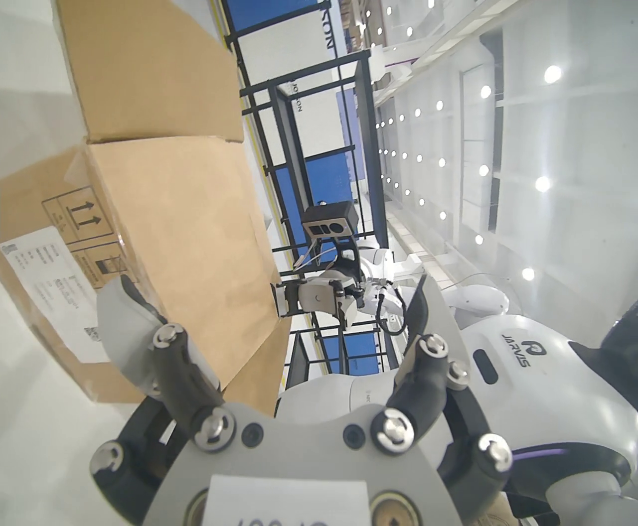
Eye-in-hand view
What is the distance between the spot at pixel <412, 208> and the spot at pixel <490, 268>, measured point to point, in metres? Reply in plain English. Straight-line distance, the spot at pixel <412, 208> to the spot at pixel <490, 268>: 2.490 metres.
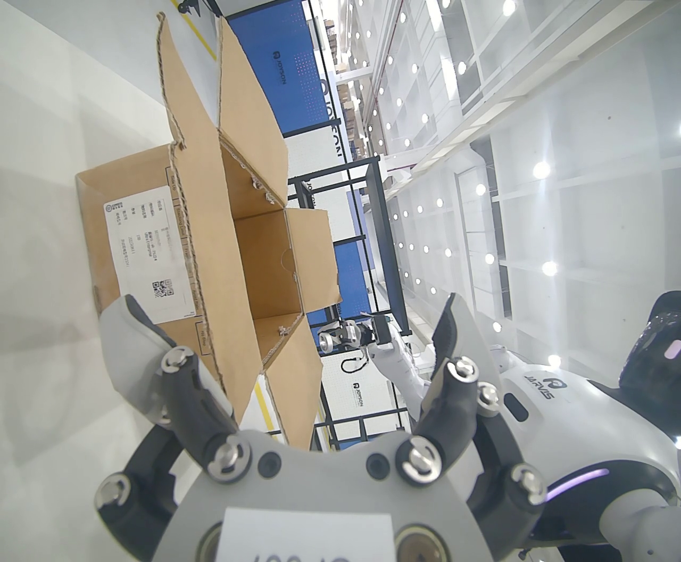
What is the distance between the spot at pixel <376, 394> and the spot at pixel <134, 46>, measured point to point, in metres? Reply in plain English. Straight-line distance, the spot at pixel <376, 394> to the spot at pixel <134, 46>: 4.097 metres.
